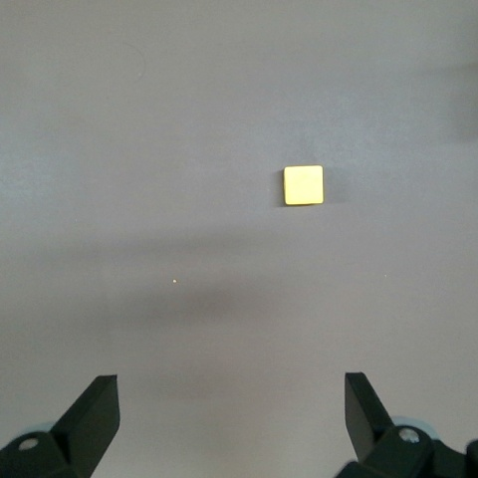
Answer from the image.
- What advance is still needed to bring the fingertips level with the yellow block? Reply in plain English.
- Estimated 13.8 in.
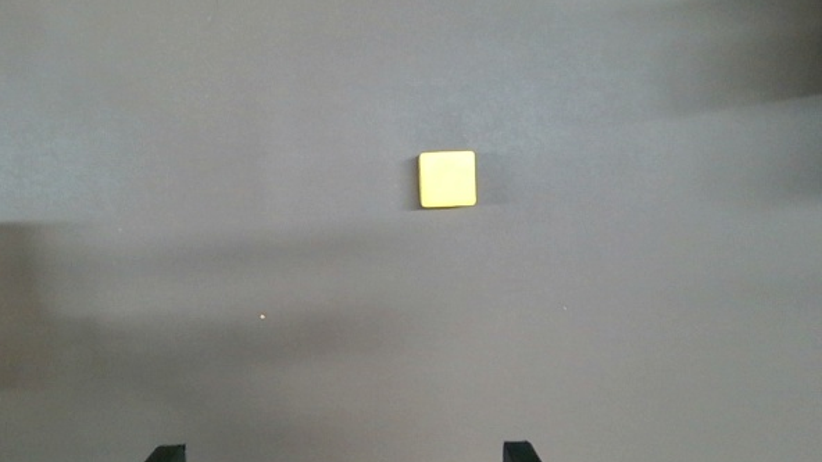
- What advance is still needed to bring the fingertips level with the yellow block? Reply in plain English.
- Estimated 13.0 in.
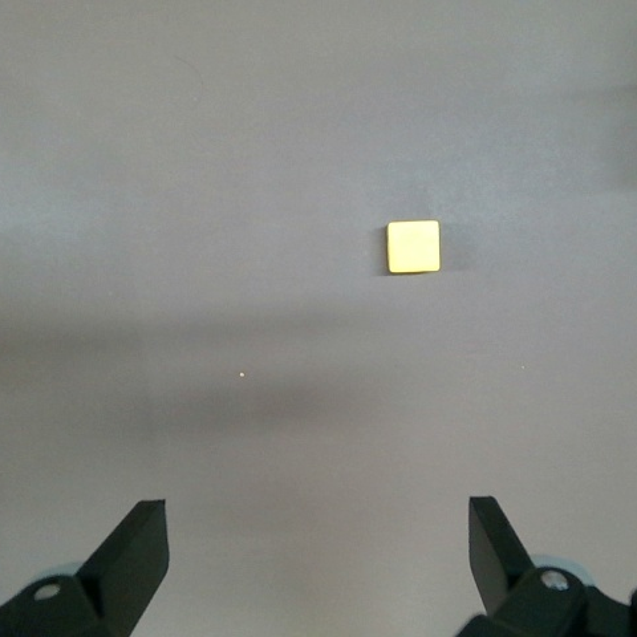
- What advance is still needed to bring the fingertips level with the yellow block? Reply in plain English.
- Estimated 13.7 in.
